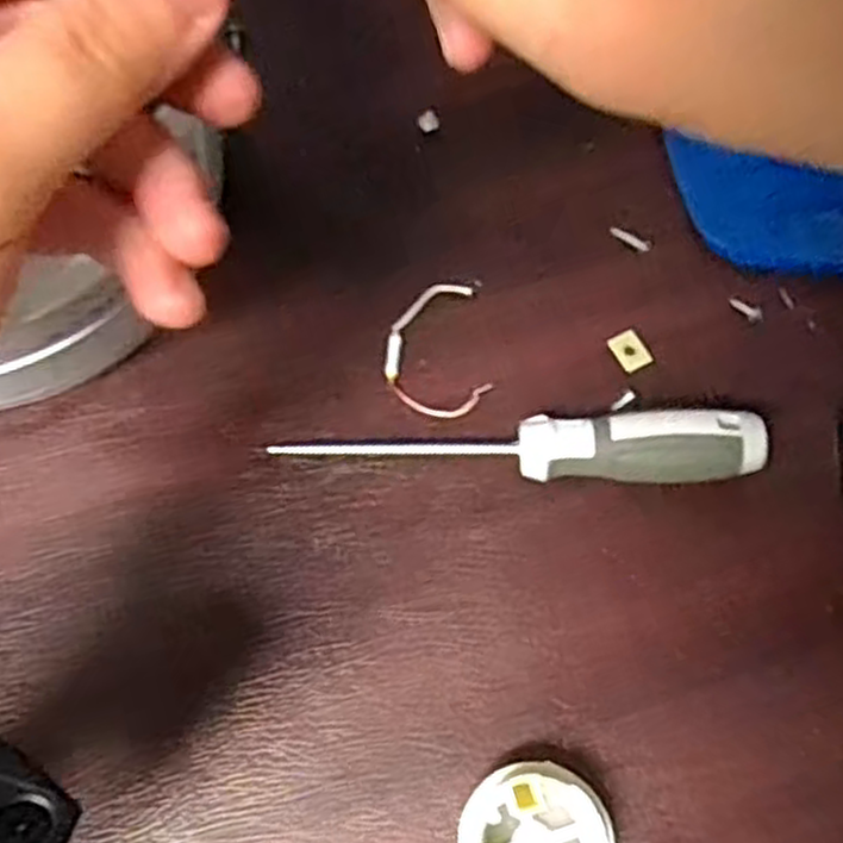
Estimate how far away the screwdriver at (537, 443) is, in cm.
34.0
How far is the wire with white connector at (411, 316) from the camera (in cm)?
36.8
